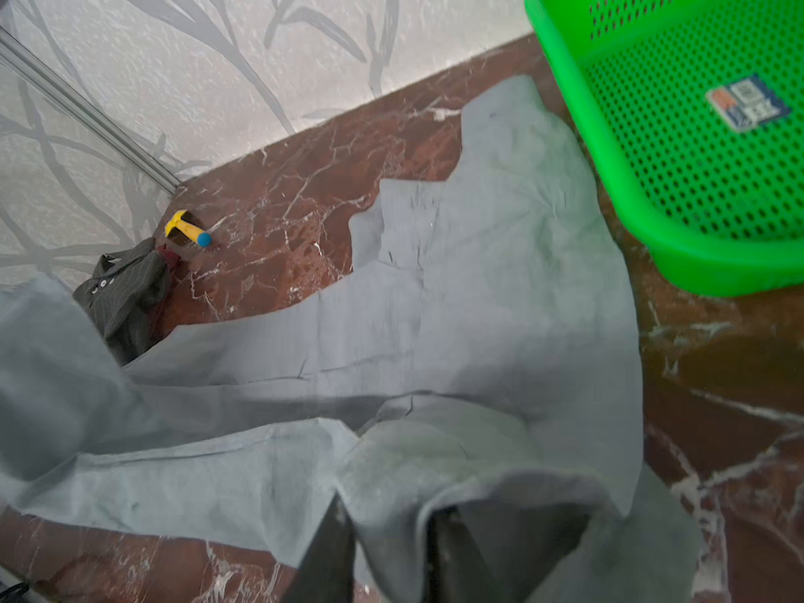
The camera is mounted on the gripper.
> Suppose a toy car drives from the green basket at (752, 210) straight to the photo's left side. Does it have to cross the middle of the photo?
(1) no
(2) yes
(2)
> Is a right pan the correct fix for the green basket at (752, 210) being off-centre?
(1) yes
(2) no
(1)
